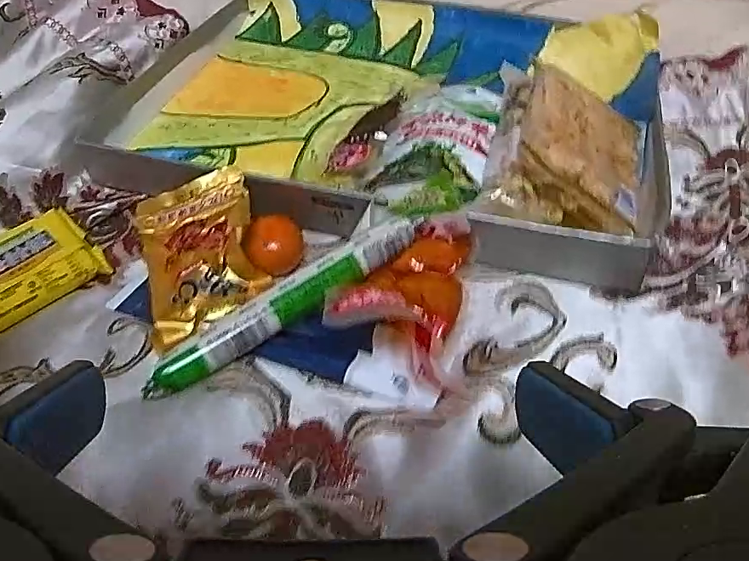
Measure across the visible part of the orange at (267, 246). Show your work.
Actual span ≈ 3.6 cm
Edges: (240, 246), (307, 246)
Apparent span = 307 - 240 = 67 px
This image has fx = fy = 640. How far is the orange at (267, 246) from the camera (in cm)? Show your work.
Depth = focal length × actual span / apparent span = 640 × 3.6 / 67 = 34.4 cm
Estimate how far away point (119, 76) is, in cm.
46.2
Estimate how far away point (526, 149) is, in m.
0.310
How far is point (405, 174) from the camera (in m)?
0.348
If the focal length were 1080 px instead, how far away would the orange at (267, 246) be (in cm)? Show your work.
Depth = focal length × actual span / apparent span = 1080 × 3.6 / 67 = 58.0 cm
